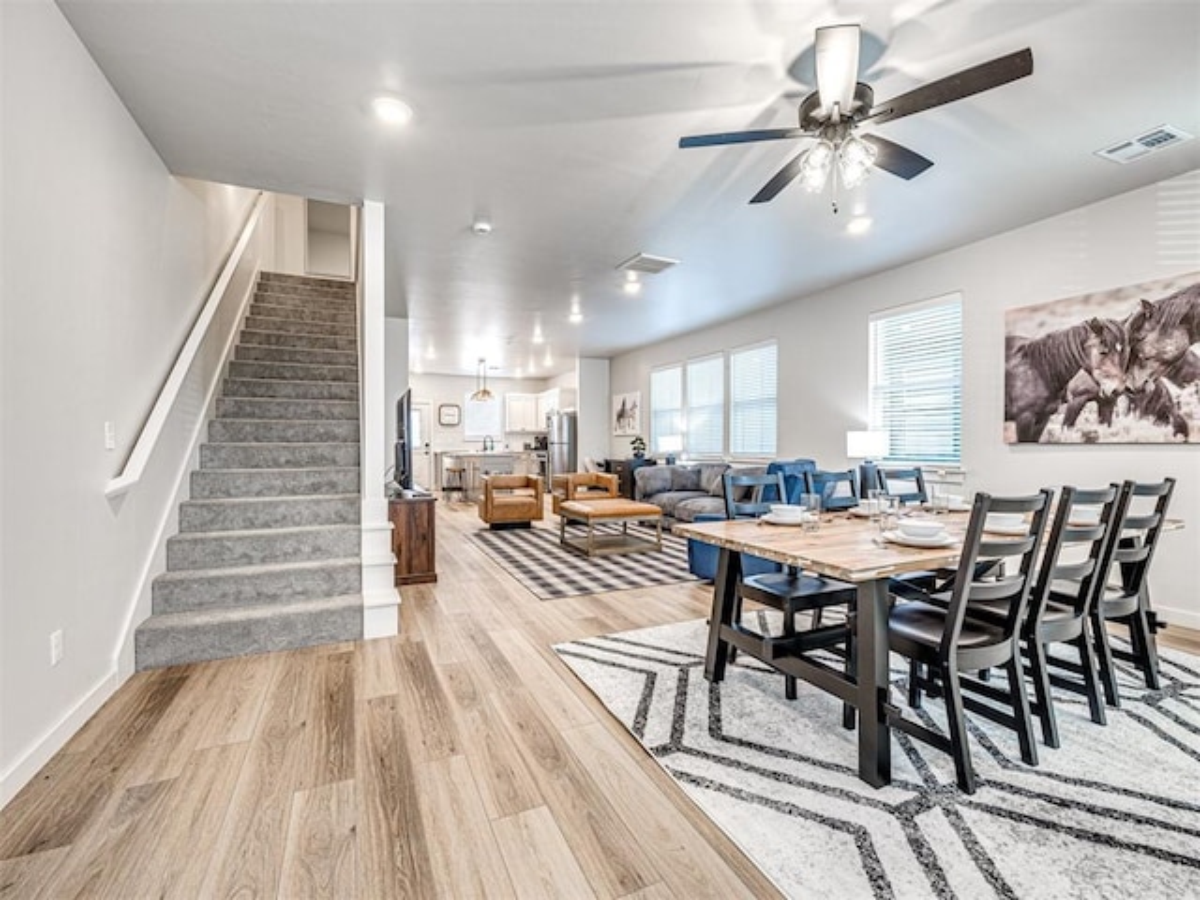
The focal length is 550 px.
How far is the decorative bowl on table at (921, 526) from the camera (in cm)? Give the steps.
Opposite edges: (897, 526), (945, 529)
Actual size ≈ 18.4 cm
Apparent size = √((945 − 897)² + (529 − 526)²) = 48 px
Depth = focal length × actual size / apparent size = 550 × 18.4 / 48 = 210.8 cm
